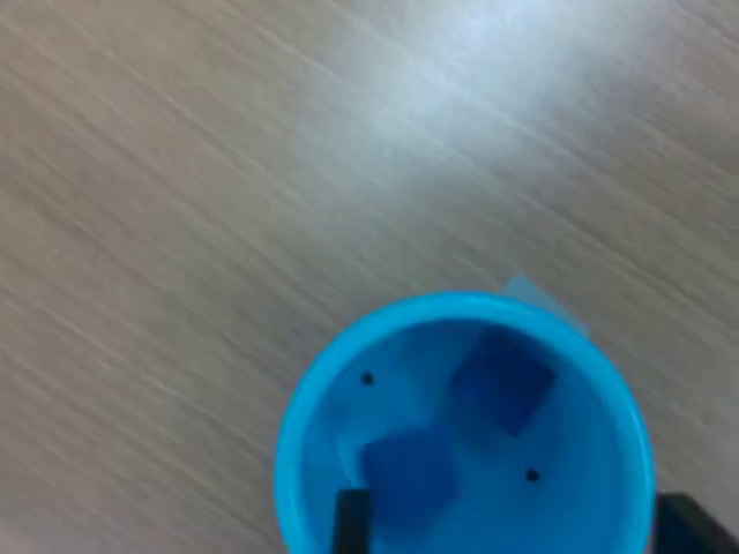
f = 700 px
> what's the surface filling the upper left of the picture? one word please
table
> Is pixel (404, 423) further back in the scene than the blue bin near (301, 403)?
yes
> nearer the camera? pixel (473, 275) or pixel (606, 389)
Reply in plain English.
Looks like pixel (606, 389).
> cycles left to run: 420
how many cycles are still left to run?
420 cycles
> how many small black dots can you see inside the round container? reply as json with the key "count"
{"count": 2}
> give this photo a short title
looking down at a tabletop
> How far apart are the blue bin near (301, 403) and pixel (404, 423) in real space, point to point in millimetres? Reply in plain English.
Estimated: 74mm.
